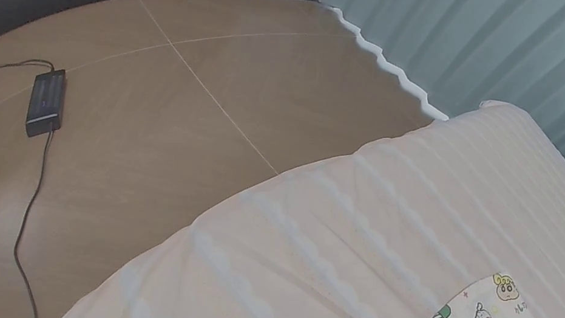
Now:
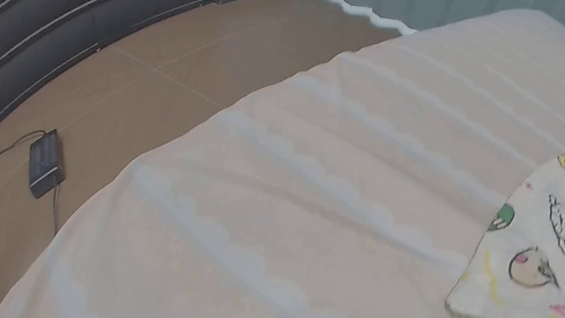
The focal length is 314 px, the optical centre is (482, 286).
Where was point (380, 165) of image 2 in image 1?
[373, 275]
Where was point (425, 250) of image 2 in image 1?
out of view
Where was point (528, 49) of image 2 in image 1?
[500, 159]
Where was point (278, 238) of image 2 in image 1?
out of view
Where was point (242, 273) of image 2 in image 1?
out of view
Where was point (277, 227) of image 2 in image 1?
[308, 313]
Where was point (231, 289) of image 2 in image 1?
out of view
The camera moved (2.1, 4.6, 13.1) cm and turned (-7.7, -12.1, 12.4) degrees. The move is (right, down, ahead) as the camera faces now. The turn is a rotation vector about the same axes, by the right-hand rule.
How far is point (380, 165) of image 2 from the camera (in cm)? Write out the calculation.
Match in image 1: (373, 275)
Lens distortion: too large to triangulate
Estimated depth ~ 20.6 cm
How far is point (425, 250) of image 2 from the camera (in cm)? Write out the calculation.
Match in image 1: out of view, so can't triangulate
Estimated depth ~ 18.7 cm
